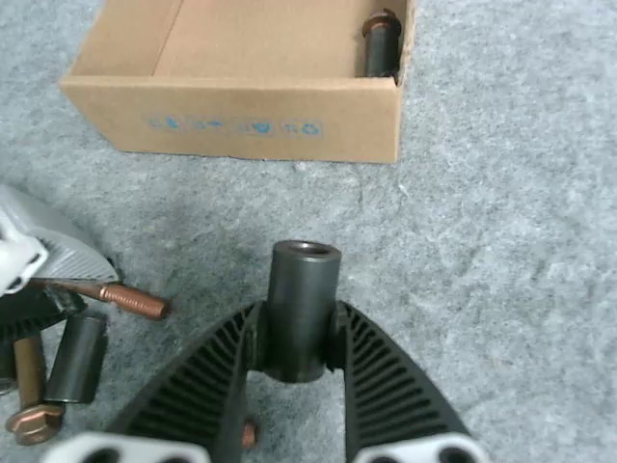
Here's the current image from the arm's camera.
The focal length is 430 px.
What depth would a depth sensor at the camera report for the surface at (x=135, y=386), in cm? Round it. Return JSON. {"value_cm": 18}
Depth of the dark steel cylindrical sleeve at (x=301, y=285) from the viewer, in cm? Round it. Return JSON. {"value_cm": 12}
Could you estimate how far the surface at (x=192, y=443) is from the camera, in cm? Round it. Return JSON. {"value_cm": 8}
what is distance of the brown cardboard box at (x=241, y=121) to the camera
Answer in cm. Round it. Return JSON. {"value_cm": 19}
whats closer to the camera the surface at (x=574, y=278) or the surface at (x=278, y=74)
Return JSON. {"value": "surface at (x=574, y=278)"}
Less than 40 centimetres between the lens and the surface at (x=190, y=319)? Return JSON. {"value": true}
